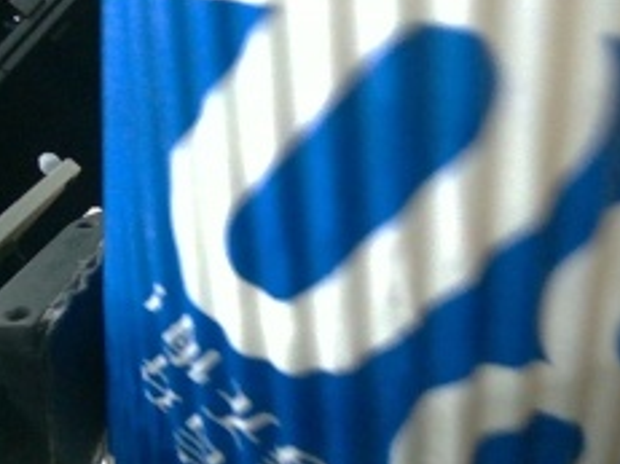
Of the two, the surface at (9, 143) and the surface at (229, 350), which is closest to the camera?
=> The surface at (229, 350)
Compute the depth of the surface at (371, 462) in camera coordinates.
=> 5.4 cm
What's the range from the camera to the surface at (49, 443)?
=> 7.2 cm
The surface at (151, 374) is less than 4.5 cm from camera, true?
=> Nope
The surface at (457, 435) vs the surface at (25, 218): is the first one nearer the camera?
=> Yep
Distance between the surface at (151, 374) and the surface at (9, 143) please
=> 104.5 cm
